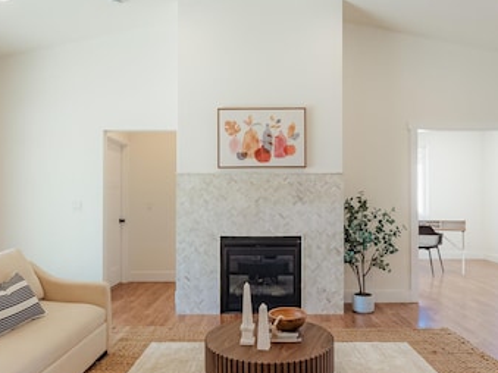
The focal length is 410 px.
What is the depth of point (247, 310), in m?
2.40
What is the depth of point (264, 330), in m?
2.26
